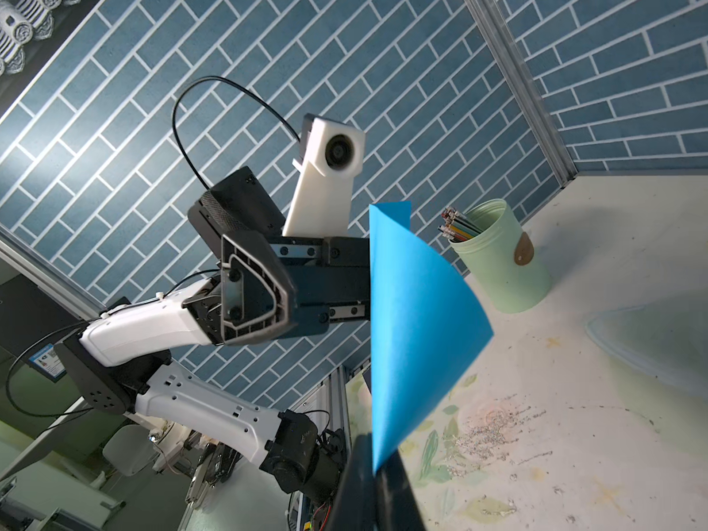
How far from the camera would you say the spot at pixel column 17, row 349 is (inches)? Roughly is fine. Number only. 28
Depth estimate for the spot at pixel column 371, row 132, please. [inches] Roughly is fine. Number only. 26
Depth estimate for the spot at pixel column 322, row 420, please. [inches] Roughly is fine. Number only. 26
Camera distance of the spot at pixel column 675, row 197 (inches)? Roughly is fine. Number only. 17
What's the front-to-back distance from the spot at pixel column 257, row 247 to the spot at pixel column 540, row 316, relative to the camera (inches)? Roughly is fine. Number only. 11
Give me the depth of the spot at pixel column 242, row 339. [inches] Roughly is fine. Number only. 7
